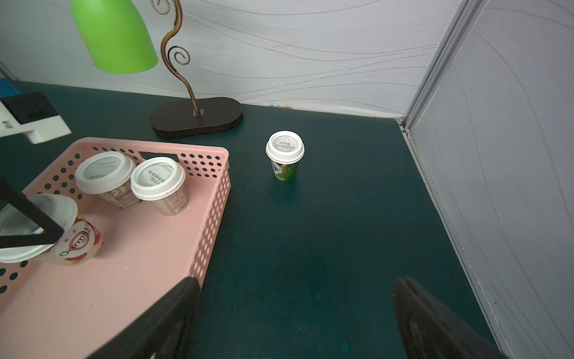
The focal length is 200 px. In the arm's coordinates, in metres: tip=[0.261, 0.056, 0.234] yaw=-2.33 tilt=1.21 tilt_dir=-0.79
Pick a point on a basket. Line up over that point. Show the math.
Basket: pixel (149, 144)
Going straight down, the gripper lands at: (279, 344)
Offset right in the image ≈ -0.238 m
Offset up in the image ≈ 0.239 m
Image right, in the arm's axes = (cos(yaw), sin(yaw)) = (cos(-2.33), sin(-2.33)) = (-0.688, -0.725)
Image up, in the arm's axes = (-sin(yaw), cos(yaw)) = (0.725, -0.688)
Move = offset right × image right + offset up × image up = -0.238 × (-0.688, -0.725) + 0.239 × (0.725, -0.688) = (0.337, 0.008) m
Goal = tip + move = (0.261, 0.056) + (0.337, 0.008) = (0.598, 0.064) m
Distance to move = √(0.337² + 0.008²) = 0.337 m
Lined up to begin with (within 0.02 m)? 0.337 ≥ 0.02, so no
